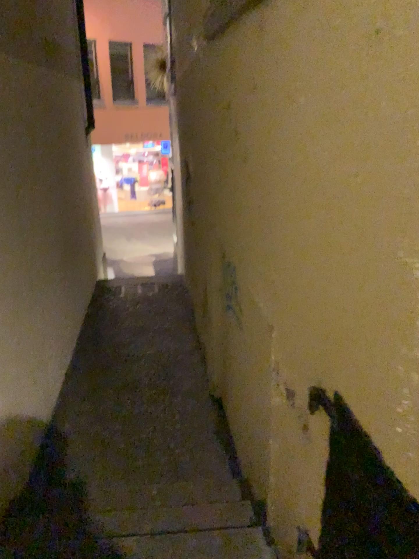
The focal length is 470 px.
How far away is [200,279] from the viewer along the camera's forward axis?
4.88 m

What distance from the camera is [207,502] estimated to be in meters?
2.36

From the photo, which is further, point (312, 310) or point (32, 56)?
point (32, 56)

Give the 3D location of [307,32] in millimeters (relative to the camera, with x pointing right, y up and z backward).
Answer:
(244, 593, -1151)

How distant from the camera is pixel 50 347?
3.84 m

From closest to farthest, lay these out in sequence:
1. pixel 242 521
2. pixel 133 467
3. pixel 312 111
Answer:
pixel 312 111 → pixel 242 521 → pixel 133 467

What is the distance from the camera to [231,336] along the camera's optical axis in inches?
117

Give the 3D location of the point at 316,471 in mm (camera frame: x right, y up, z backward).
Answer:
(312, -574, -1351)

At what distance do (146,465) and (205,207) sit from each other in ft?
6.47

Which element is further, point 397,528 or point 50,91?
point 50,91

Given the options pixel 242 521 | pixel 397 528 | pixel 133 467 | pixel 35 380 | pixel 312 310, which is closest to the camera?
pixel 397 528

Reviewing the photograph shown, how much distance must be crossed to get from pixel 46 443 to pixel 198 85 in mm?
2730

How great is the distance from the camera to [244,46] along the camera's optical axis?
1.78 m

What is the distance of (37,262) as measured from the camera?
3584mm

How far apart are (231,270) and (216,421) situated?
1.41 meters

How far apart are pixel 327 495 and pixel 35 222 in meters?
3.01

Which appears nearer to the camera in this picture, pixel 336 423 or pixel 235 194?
pixel 336 423

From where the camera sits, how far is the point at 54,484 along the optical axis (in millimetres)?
2742

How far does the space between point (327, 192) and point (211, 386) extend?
9.77 feet

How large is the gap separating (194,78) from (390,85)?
291 cm

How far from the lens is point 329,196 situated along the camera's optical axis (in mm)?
1117

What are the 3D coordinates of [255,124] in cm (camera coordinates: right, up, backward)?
(17, 55, -173)

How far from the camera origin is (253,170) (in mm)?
1820
